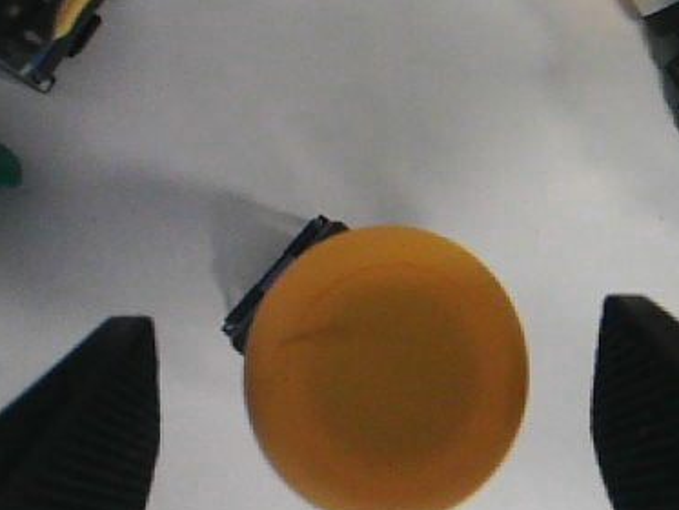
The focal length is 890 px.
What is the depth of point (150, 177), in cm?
19.4
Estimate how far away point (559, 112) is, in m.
0.210
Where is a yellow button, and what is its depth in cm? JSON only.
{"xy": [385, 354], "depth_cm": 11.9}
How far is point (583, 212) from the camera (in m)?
0.208
